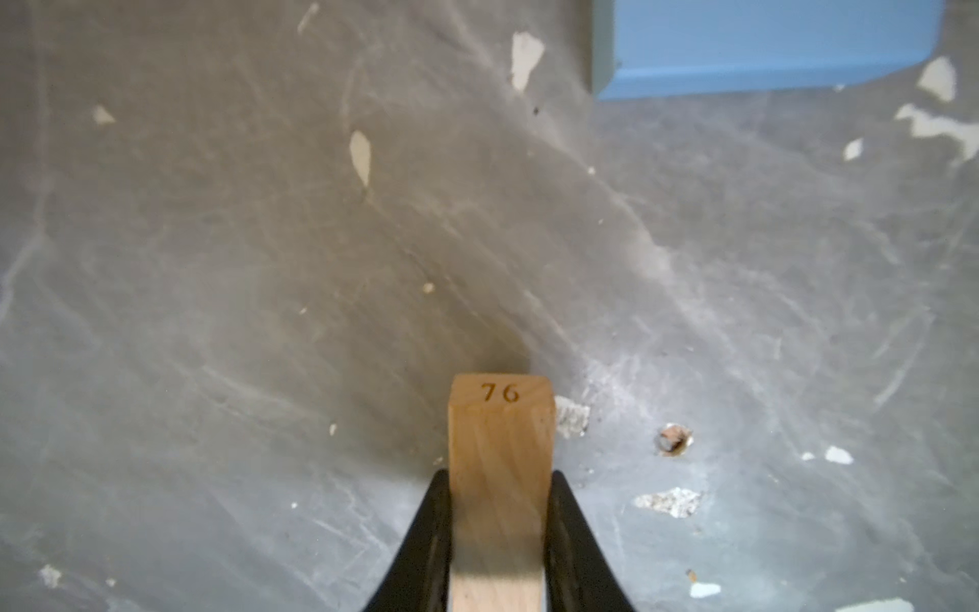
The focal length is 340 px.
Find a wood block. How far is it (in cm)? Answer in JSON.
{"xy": [501, 406], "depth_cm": 7.3}
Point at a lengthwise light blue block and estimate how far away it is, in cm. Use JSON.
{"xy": [668, 47], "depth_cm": 6.6}
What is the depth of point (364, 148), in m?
0.083
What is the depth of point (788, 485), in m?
0.108
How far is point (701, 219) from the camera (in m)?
0.088
